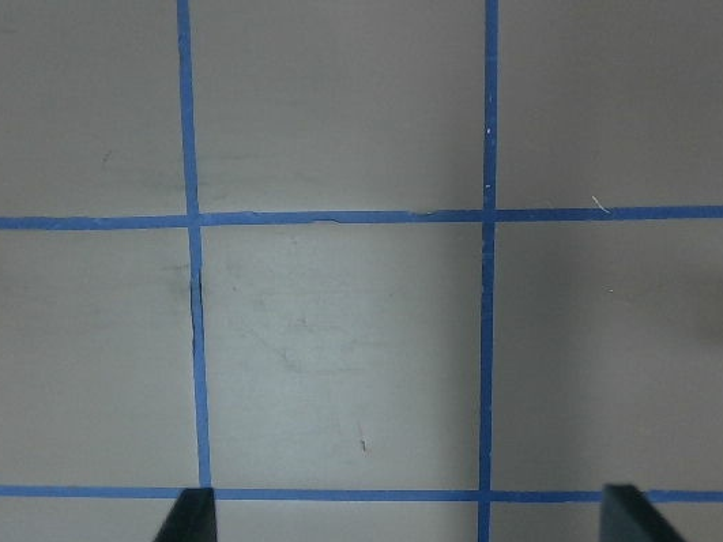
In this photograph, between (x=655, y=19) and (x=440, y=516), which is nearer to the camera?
(x=655, y=19)

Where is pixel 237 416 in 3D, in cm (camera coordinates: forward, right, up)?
(53.7, -10.6, -12.4)

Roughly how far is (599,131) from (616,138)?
0.55 inches

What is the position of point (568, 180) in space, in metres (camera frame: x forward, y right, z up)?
(0.501, 0.164, 0.072)

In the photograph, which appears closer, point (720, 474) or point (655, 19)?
point (655, 19)

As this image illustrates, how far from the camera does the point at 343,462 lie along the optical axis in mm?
539

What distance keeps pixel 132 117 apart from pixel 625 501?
47.7 centimetres

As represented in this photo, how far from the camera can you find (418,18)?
1.604ft

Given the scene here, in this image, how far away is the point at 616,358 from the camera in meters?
0.52

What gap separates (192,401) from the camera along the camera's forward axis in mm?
537

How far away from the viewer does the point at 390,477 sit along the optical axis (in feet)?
1.77

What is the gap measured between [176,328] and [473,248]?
0.26 m

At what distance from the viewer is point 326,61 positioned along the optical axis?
49.6cm

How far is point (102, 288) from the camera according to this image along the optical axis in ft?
1.73

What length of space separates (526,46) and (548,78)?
0.03 m

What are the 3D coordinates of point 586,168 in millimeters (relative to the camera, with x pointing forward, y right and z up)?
(499, 178, 81)

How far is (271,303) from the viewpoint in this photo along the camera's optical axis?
523mm

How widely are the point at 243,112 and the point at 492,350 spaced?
281 mm

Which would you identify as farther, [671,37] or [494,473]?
[494,473]

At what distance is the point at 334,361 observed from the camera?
0.53 metres

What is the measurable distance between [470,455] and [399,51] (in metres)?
0.34
